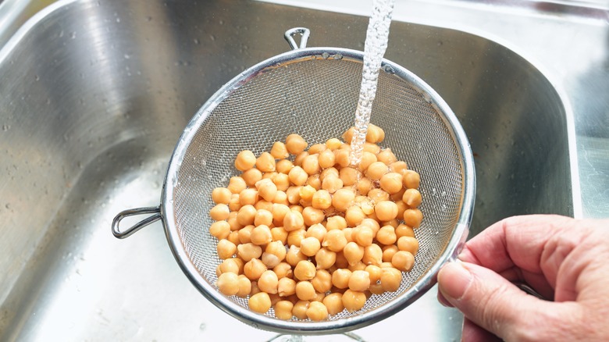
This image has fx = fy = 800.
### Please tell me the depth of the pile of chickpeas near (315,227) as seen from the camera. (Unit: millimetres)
About 476 mm from the camera.

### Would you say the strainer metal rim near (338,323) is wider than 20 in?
No

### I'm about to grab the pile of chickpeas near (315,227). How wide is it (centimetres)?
Maybe 12.6 cm.

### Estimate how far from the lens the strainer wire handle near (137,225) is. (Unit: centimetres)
Maybe 44.2 cm.

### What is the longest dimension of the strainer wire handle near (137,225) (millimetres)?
About 29 mm, I think.

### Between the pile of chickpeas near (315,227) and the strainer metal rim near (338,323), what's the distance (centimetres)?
Close to 7.4 cm.

